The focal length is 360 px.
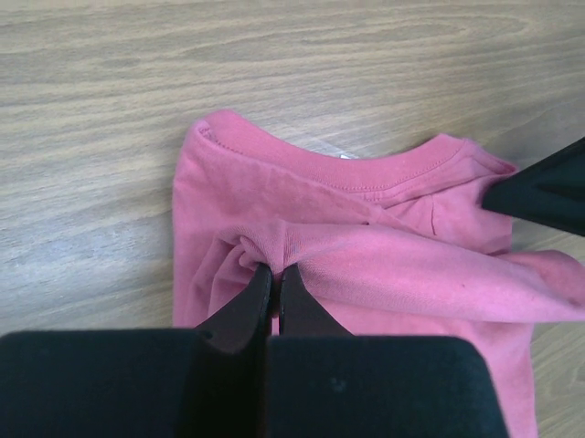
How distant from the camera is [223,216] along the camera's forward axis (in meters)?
0.197

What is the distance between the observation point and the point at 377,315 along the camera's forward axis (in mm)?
214

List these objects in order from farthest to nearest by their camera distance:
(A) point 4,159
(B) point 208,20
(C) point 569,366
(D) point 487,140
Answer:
(C) point 569,366 > (D) point 487,140 > (B) point 208,20 > (A) point 4,159

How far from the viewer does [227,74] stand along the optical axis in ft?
0.691

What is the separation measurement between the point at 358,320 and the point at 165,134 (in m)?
0.154

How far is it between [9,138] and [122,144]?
5.1 cm

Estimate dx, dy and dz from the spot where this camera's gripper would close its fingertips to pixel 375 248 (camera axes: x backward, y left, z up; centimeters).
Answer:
(-4.0, -4.9, 0.5)

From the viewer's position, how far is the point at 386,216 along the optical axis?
0.226 m

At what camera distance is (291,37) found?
0.223m

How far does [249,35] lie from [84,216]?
141mm

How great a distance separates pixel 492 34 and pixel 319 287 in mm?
253

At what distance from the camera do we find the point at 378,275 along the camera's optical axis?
0.185 metres

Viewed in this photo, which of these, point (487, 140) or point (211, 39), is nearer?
point (211, 39)

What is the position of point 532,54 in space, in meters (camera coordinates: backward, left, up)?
(-0.293, -0.196, 0.140)

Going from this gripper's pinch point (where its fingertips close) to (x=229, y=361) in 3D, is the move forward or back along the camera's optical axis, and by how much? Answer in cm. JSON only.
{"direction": "back", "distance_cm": 10.5}

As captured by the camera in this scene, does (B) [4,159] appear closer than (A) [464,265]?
Yes

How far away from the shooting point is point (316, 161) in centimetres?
22.4

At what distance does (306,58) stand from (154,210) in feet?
0.436

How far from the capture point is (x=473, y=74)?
0.272 metres

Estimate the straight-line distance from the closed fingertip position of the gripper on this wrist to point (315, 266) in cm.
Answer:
2.5

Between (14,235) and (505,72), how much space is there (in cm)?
35.0

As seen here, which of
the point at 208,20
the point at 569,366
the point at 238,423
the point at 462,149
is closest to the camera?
the point at 238,423

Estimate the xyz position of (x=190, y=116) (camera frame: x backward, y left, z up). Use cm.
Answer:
(-20.4, 6.0, 6.1)

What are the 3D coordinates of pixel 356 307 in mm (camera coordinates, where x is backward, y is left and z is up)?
(-208, -36, -49)

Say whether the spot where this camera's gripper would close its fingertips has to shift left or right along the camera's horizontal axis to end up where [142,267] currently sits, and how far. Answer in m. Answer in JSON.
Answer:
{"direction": "left", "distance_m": 0.077}

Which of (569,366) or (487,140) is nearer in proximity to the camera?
(487,140)

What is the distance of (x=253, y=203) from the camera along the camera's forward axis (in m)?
0.203
